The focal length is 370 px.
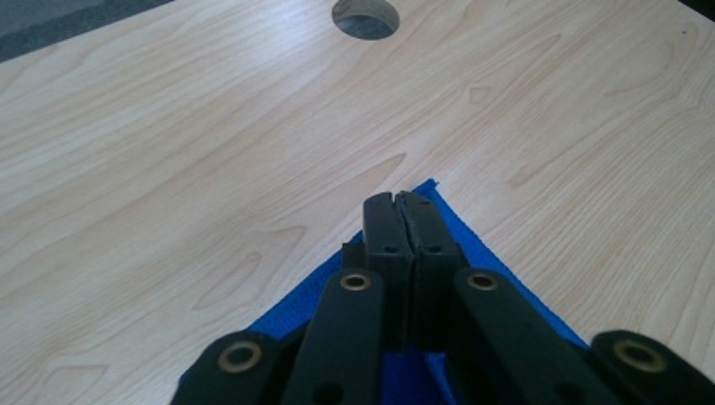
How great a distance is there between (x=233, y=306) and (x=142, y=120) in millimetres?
118

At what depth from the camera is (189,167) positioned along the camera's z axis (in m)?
0.19

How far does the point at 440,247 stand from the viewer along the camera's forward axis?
8.5cm

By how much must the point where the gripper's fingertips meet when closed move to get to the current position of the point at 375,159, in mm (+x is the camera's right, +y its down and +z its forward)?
(0, -32, 94)

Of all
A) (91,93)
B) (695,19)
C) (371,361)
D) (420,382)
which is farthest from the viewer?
(695,19)

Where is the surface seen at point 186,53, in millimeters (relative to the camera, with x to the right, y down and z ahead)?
(-108, -94, 228)

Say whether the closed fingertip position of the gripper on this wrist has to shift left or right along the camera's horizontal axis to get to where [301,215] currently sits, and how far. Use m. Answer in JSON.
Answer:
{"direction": "left", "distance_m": 0.039}

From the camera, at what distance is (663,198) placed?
21.8 centimetres

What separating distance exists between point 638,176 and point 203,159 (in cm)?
25.7

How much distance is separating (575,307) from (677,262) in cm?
7.2

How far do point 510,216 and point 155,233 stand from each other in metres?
0.18

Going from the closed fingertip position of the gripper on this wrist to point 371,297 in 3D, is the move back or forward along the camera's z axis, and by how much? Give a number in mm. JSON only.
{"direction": "back", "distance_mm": 44}

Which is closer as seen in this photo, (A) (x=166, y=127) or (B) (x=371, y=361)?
(B) (x=371, y=361)

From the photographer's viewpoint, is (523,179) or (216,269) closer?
(216,269)

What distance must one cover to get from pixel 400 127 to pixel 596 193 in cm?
12.1

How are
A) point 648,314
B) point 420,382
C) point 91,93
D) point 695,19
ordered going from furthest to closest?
1. point 695,19
2. point 91,93
3. point 648,314
4. point 420,382

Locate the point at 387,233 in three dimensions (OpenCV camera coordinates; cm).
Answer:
(0.7, 0.8, 9.2)

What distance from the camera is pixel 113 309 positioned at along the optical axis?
0.16 meters

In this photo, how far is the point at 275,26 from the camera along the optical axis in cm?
24.8

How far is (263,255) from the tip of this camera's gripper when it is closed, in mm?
84

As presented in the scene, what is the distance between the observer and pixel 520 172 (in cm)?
21.4

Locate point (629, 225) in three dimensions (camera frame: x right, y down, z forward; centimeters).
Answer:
(15.4, 1.3, 20.6)

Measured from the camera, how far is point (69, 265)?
16.3 centimetres

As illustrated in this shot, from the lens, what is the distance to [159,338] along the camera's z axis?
0.504ft

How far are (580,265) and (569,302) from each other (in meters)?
0.02

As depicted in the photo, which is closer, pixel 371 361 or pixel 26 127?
pixel 371 361

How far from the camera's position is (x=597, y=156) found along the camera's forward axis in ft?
0.74
